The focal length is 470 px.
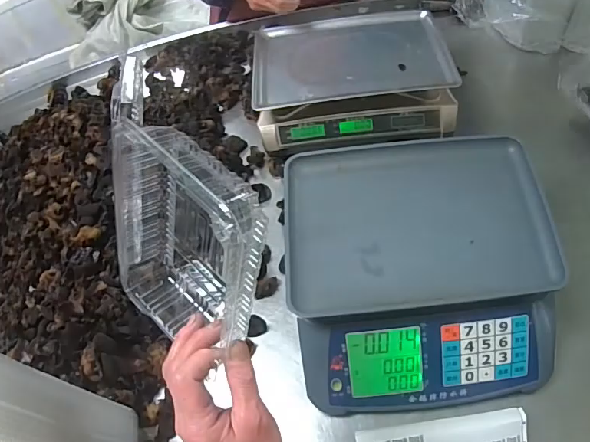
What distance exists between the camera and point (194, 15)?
1727 mm

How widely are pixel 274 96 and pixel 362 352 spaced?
44.1cm

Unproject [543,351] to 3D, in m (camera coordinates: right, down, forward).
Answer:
(0.317, 0.160, 0.524)

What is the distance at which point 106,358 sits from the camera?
58.8 cm

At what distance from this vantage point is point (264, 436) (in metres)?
0.31

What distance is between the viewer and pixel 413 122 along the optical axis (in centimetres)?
76.3

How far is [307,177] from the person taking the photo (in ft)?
2.07

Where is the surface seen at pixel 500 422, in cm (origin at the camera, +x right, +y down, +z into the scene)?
(24.6, 23.7, 48.9)

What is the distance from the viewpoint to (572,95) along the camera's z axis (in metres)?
0.78

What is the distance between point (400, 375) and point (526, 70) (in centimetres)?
78.4

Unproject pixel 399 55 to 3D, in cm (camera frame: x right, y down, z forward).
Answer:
(17.9, -29.8, 79.0)

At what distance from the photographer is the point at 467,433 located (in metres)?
0.49

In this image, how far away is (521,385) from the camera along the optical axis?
1.734 ft

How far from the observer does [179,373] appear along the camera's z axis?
30.5cm
